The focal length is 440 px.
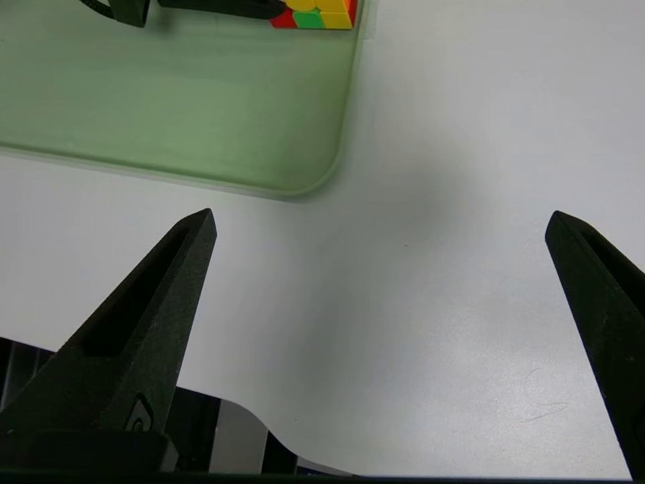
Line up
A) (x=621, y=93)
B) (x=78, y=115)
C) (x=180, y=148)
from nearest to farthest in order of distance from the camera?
1. (x=621, y=93)
2. (x=180, y=148)
3. (x=78, y=115)

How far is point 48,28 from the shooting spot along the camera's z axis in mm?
342

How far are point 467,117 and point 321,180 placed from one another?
9.9cm

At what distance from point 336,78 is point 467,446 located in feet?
0.80

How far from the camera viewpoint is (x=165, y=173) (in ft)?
1.02

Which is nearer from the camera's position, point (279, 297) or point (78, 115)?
point (279, 297)

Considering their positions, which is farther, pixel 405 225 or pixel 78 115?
pixel 78 115

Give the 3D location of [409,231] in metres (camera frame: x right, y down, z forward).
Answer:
(0.055, -0.007, 0.272)

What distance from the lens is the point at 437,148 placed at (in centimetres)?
27.0

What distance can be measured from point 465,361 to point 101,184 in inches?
11.14

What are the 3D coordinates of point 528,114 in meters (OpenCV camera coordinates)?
(0.124, -0.077, 0.257)

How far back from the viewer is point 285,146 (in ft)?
0.96

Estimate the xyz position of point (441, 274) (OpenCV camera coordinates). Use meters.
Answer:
(0.073, 0.020, 0.266)

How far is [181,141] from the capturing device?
31.1 centimetres

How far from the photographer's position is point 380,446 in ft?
0.89

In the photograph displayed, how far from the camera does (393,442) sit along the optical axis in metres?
0.27

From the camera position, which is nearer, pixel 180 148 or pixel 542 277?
pixel 542 277

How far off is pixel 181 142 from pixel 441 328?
217 mm

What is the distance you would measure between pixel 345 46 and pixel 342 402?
231 mm

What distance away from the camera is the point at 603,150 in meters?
0.25

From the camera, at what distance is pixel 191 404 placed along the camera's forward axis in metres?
0.32

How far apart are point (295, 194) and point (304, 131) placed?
0.139 ft

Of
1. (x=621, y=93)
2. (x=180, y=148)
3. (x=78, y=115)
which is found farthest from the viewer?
(x=78, y=115)
